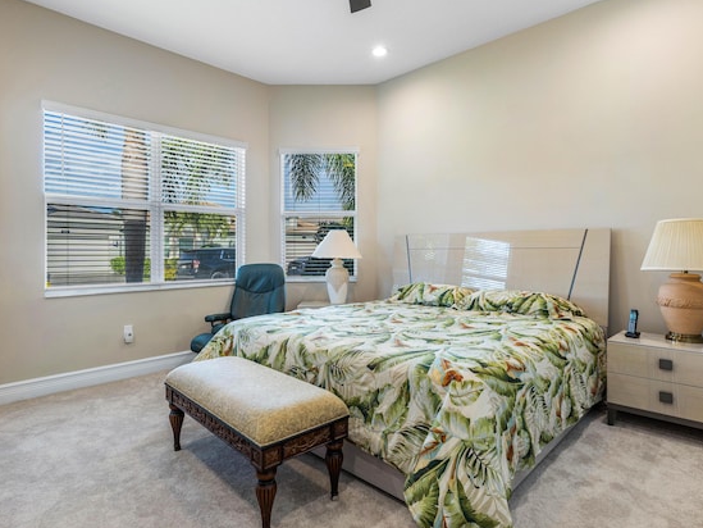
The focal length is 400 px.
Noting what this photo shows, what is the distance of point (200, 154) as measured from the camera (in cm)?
399

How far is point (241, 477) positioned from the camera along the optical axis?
194 centimetres

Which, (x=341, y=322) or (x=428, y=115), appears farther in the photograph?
(x=428, y=115)

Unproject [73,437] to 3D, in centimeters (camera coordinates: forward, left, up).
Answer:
(234, 166, -104)

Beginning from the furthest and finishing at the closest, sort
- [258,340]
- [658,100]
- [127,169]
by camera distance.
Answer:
[127,169], [658,100], [258,340]

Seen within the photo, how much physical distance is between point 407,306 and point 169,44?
3.20 meters

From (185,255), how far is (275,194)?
1223mm

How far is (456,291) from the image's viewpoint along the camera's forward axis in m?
3.30

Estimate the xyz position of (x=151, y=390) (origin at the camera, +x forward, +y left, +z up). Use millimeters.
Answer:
(3160, 1609, -1013)

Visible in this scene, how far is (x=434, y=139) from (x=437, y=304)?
1790mm

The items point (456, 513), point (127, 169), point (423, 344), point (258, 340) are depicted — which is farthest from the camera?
point (127, 169)

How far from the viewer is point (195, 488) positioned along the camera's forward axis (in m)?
1.84

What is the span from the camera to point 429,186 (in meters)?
4.12

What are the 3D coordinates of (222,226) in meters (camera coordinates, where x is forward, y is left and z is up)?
(4.18, 1.38, 0.40)

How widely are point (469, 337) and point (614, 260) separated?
168 cm

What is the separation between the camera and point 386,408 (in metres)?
1.71

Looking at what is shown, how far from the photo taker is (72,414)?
267 centimetres

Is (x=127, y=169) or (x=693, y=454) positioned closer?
(x=693, y=454)

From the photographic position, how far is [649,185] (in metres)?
2.87

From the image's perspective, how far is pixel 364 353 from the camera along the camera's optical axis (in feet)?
6.08

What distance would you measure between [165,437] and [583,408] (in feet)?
8.20

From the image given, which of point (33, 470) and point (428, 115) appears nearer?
point (33, 470)

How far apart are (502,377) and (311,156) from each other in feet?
11.5
